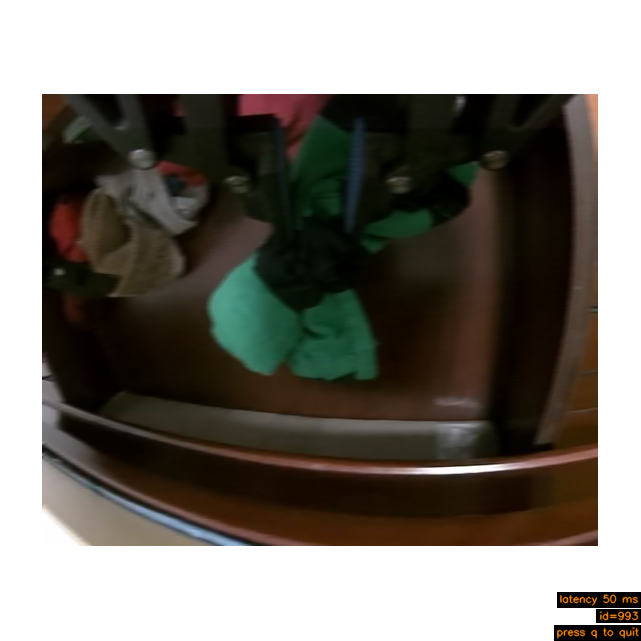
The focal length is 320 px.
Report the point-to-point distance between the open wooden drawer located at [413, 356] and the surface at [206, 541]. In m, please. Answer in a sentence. The actual distance between the open wooden drawer located at [413, 356] and the surface at [206, 541] is close to 0.17m.
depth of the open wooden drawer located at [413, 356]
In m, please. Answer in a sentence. From the lens, the open wooden drawer located at [413, 356] is about 0.21m away.
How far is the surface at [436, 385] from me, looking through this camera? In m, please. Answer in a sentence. The distance from the camera to the surface at [436, 385] is 0.21m.
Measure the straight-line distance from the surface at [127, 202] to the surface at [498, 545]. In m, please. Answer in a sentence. Measured in 3D, the distance from the surface at [127, 202] to the surface at [498, 545] is 0.26m.
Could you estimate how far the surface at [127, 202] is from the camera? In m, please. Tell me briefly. The surface at [127, 202] sits 0.17m from the camera.
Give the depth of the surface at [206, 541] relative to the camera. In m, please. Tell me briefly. The camera is separated from the surface at [206, 541] by 0.10m.
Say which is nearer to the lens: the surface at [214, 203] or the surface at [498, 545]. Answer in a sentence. Between the surface at [498, 545] and the surface at [214, 203], the nearer to the camera turns out to be the surface at [498, 545].
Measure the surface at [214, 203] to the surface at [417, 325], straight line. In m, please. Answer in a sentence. The surface at [214, 203] and the surface at [417, 325] sit about 0.16m from each other.
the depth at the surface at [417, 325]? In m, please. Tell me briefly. The surface at [417, 325] sits 0.20m from the camera.
